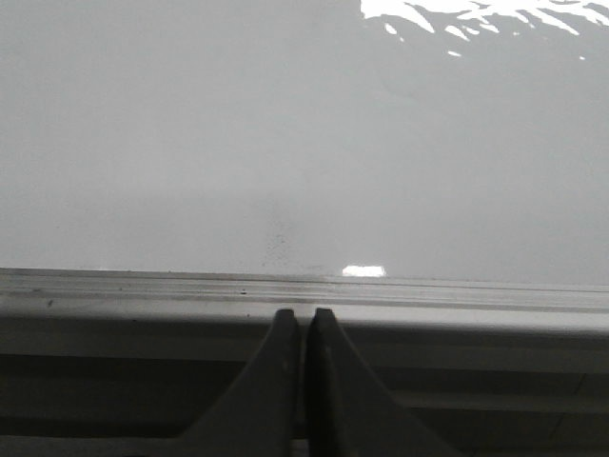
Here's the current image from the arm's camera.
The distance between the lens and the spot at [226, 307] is 16.5 centimetres.
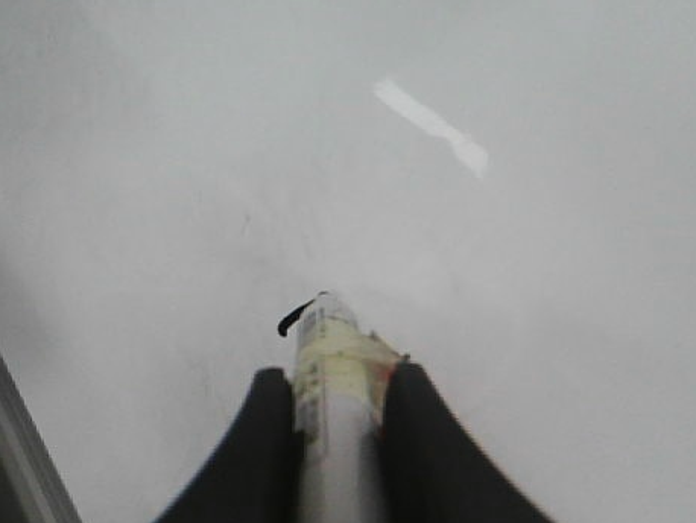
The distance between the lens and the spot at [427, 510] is 7.7 centimetres.
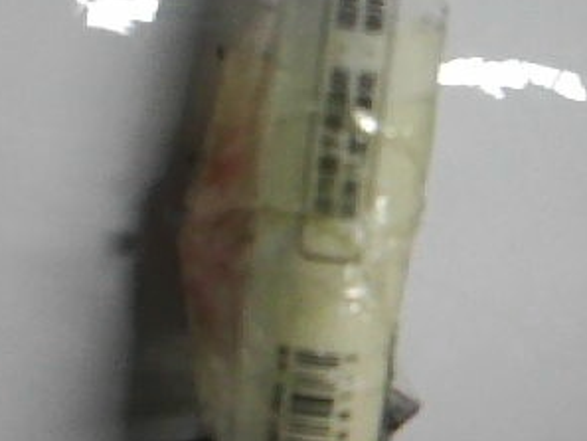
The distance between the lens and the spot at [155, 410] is 11.3 centimetres.
